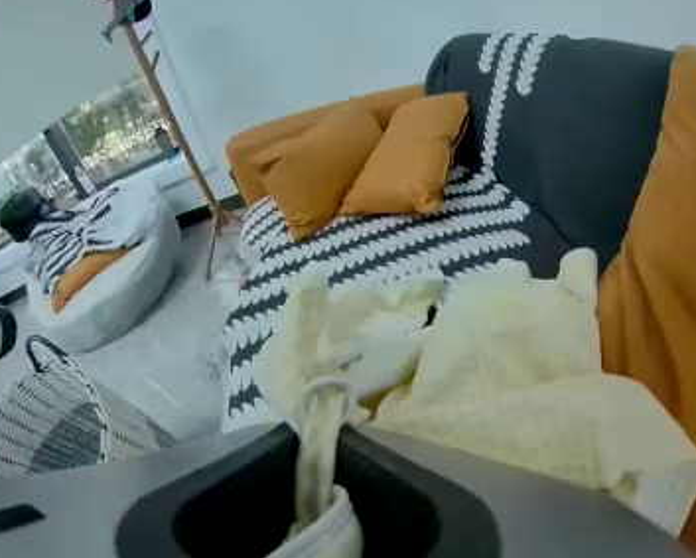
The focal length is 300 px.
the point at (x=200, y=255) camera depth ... 133.6 centimetres.
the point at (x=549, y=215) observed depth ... 45.6 centimetres.
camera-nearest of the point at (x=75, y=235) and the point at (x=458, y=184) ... The point at (x=458, y=184).
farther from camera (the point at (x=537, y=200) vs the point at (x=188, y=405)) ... The point at (x=188, y=405).
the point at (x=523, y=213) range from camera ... 49.1 centimetres.
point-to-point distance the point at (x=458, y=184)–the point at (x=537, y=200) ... 16.1 centimetres.
